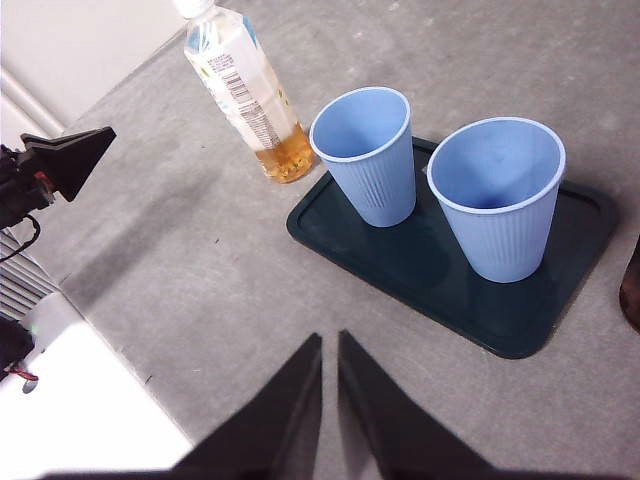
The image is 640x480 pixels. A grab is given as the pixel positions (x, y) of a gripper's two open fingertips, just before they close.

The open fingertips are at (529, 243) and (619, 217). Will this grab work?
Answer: No

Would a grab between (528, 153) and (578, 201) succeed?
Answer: No

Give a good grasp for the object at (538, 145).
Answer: [[430, 222], [573, 198]]

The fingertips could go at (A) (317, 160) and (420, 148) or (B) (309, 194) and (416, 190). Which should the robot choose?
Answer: A

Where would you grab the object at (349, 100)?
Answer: [[318, 164], [422, 138]]

